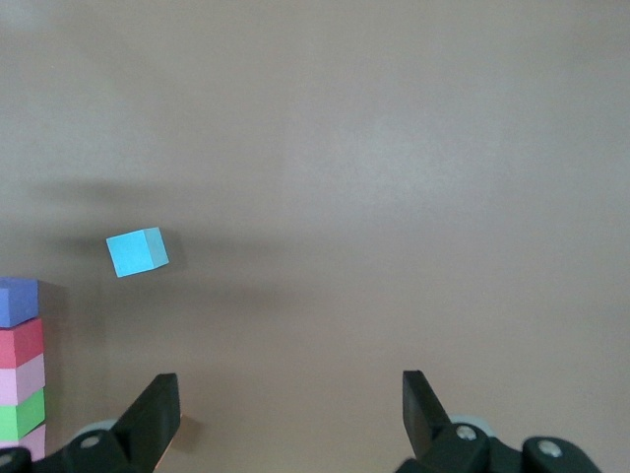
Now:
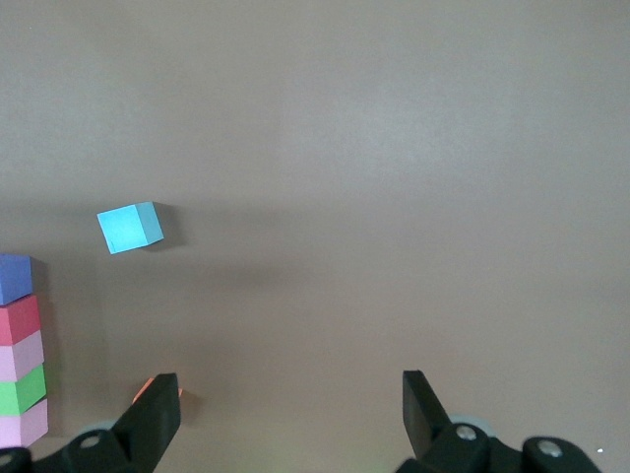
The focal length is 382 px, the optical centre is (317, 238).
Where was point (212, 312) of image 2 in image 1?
[214, 336]
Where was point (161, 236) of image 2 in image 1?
[167, 261]
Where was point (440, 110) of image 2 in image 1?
[434, 142]
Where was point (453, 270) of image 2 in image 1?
[449, 294]
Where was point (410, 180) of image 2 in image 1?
[407, 208]
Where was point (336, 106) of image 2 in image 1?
[335, 138]
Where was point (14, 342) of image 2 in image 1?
[17, 365]
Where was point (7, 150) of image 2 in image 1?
[22, 178]
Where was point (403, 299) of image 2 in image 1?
[401, 322]
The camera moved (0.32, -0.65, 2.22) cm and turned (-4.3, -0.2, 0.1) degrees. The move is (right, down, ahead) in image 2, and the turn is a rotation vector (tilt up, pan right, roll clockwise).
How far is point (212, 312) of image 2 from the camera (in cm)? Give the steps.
In image 1: (214, 336)
Lens distortion: small
Without the rotation = (214, 336) rotated by (4.3, 0.2, -0.1) degrees = (217, 306)
Shift in y = 306 - 312 = -6 px, too small to triangulate
Depth by eye ≈ 63.3 cm
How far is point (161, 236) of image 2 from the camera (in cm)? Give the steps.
In image 1: (167, 261)
Lens distortion: small
Without the rotation = (167, 261) rotated by (4.3, 0.2, -0.1) degrees = (169, 233)
Shift in x = 169 - 161 = 8 px, too small to triangulate
Depth by eye ≈ 59.7 cm
